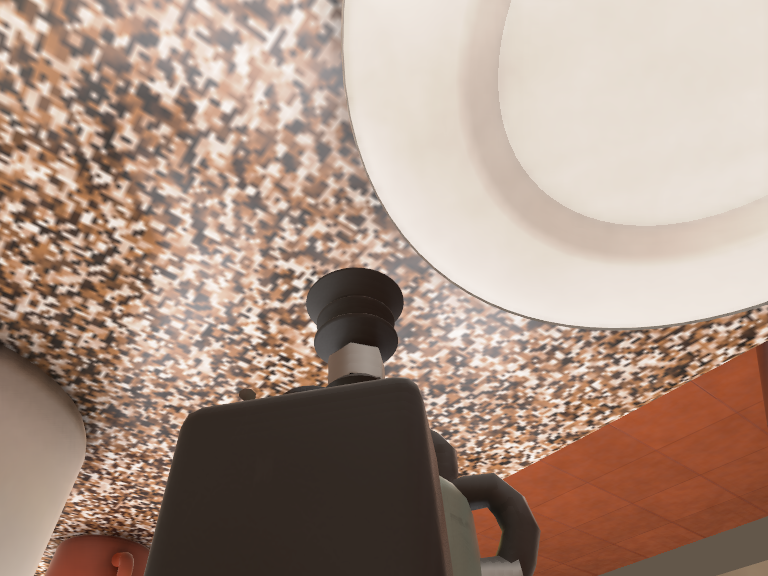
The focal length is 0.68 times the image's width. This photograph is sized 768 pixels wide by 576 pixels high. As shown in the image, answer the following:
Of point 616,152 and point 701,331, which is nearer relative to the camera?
point 616,152

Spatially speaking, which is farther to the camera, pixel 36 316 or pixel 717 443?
pixel 717 443

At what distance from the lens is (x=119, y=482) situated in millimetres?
397

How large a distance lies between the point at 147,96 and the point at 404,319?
157mm

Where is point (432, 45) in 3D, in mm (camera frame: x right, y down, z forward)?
(16, -78, 171)

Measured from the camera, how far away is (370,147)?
193 millimetres

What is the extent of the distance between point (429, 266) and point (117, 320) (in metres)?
0.167

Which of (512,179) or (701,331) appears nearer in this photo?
(512,179)

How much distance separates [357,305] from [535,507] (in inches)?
105.84

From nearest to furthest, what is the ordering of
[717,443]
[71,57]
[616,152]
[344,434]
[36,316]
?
[344,434], [71,57], [616,152], [36,316], [717,443]

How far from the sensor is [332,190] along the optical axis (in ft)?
0.740

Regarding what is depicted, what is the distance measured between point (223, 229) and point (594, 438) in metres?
2.150

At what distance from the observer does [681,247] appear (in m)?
0.234

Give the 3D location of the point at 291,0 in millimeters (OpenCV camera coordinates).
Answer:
(-31, -96, 175)

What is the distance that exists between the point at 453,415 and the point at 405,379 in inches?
11.34

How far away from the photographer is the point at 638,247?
9.24 inches

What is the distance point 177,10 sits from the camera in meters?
0.177

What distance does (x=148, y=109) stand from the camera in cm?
20.0

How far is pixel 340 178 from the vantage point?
0.727ft

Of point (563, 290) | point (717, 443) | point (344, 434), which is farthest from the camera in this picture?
point (717, 443)

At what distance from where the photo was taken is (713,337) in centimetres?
29.3

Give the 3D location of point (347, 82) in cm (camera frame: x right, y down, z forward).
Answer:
(-1.2, -6.9, 17.6)

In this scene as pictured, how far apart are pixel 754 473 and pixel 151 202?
2.817 meters
